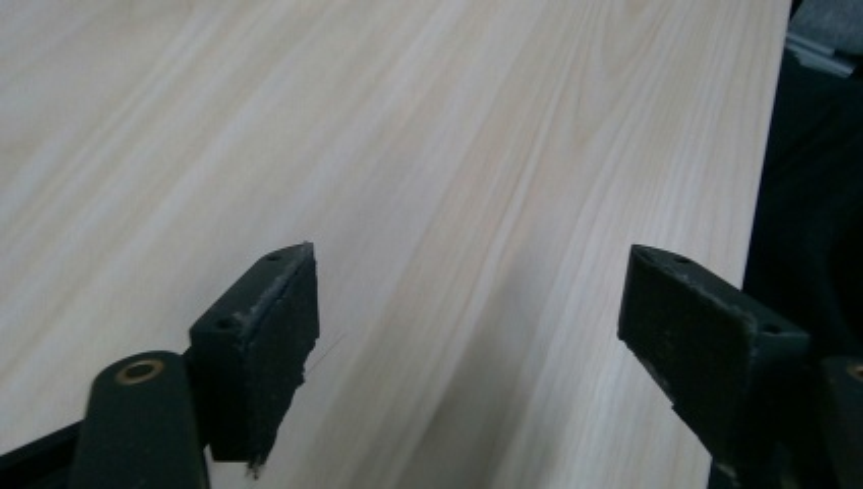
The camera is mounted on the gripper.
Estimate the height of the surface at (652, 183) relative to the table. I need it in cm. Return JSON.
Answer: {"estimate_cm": 0.0}
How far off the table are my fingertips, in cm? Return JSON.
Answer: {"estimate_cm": 2.8}
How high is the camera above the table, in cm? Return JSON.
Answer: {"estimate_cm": 13.4}
